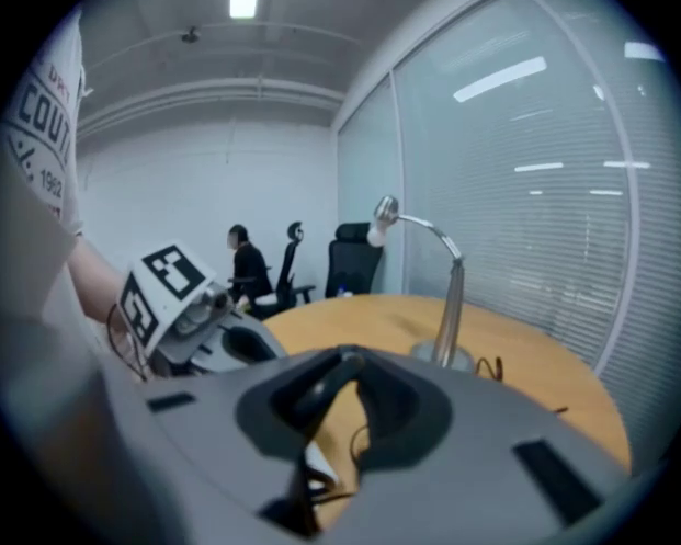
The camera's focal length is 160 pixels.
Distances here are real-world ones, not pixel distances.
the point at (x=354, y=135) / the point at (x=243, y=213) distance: 1.51 m
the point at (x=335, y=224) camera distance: 2.07 m
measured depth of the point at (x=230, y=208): 1.69 m
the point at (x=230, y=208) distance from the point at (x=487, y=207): 2.30 m
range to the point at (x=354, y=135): 1.39 m
